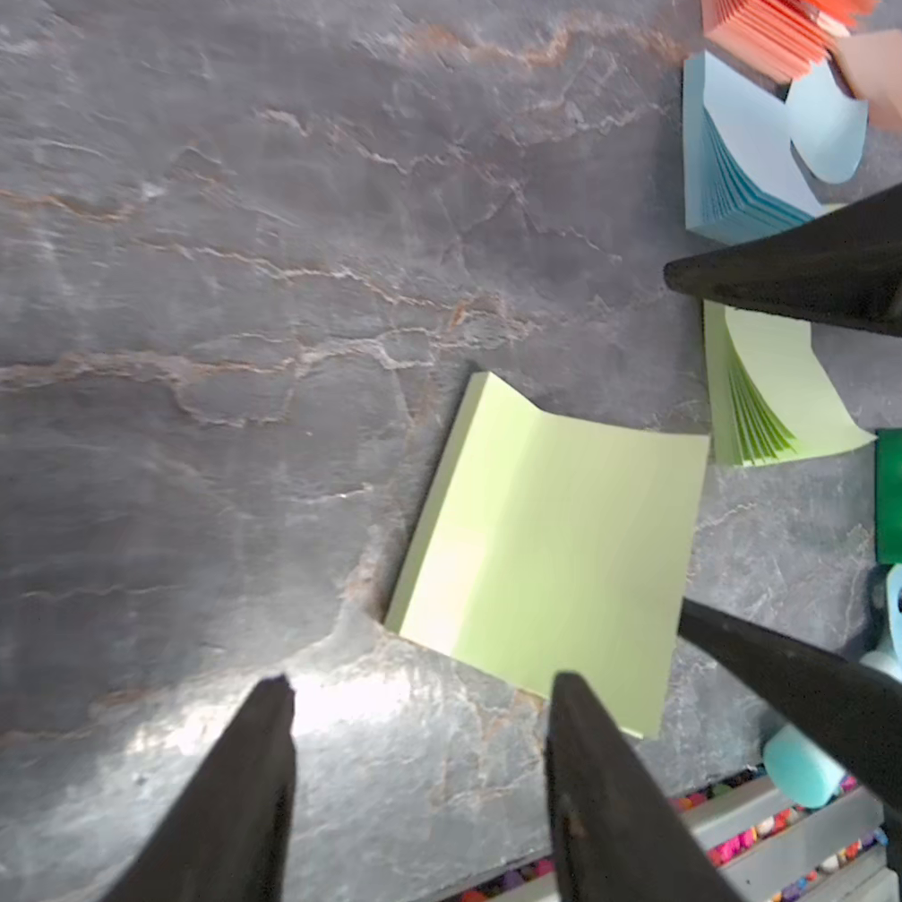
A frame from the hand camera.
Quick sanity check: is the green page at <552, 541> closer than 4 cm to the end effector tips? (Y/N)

N.

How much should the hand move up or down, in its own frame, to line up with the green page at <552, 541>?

Down by 3.3 cm.

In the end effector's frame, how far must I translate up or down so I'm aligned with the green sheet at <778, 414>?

Down by 3.9 cm.

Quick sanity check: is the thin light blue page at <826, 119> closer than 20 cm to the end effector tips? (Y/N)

N.

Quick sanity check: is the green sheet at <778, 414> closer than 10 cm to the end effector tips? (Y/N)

N.

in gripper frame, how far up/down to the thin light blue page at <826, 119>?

Up by 5.0 cm.

